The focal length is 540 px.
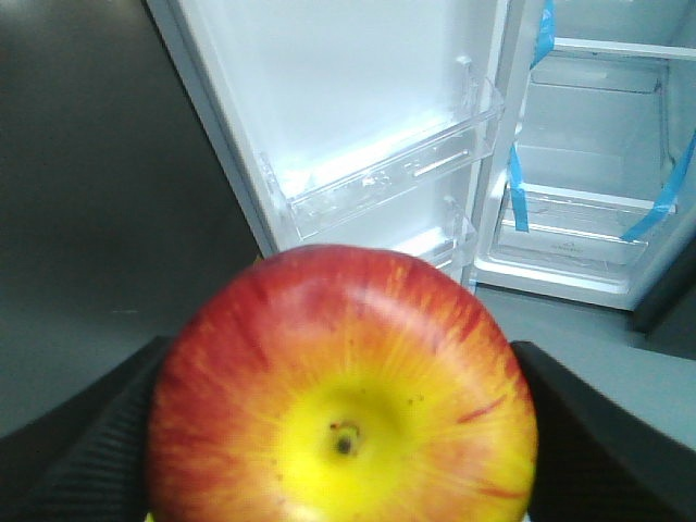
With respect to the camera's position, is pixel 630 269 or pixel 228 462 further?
pixel 630 269

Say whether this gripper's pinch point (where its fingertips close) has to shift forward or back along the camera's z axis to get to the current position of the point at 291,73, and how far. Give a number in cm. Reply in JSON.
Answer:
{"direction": "forward", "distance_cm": 42.1}

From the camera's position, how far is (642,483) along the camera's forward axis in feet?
0.218

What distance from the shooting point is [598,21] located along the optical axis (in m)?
1.166

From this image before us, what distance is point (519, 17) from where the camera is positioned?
0.623 metres

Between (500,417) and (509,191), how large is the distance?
3.249 feet

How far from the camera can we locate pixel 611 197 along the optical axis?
0.988 metres

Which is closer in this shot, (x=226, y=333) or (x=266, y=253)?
(x=226, y=333)

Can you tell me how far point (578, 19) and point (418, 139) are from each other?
0.731 metres

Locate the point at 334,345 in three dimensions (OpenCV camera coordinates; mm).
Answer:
(-2, 17, 89)

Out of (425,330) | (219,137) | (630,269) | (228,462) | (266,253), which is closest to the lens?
(228,462)

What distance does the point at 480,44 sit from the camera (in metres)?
0.605

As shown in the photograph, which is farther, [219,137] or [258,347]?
[219,137]

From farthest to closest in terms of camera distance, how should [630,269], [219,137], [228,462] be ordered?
1. [630,269]
2. [219,137]
3. [228,462]

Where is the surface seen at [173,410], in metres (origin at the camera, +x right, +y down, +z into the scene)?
(-0.029, 0.028, 0.088)

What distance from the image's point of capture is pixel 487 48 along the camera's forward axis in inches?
23.69

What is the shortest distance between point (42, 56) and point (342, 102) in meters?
0.332

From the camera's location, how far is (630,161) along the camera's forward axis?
124.7 cm

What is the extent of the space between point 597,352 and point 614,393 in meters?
0.092

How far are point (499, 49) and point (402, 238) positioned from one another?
13.73 inches

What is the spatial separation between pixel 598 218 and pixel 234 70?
80.3 centimetres

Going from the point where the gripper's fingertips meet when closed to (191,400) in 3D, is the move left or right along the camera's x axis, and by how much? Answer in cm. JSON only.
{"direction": "left", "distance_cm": 2.5}

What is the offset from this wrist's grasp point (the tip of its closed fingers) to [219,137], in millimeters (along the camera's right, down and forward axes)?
(-133, -136, 430)

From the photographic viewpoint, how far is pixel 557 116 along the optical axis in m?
1.301

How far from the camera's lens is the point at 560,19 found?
1166 mm

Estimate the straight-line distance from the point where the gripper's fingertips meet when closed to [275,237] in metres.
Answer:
0.560

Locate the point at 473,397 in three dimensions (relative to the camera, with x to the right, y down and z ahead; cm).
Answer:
(2.0, 2.5, 8.8)
